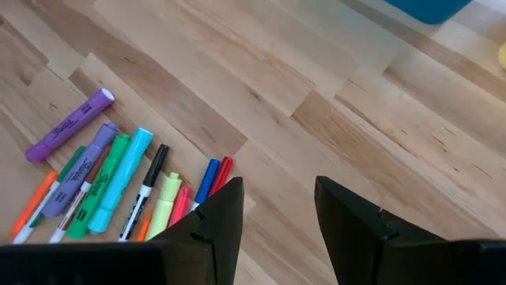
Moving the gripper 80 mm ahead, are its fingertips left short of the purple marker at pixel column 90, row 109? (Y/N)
Y
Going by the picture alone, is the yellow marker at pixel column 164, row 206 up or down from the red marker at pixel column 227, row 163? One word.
Down
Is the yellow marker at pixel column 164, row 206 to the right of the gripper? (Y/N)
N
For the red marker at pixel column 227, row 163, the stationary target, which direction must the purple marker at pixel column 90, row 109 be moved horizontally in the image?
Right
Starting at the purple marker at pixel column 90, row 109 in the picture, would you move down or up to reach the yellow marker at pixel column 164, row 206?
Down
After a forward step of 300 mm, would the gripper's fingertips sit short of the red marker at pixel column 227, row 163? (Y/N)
N
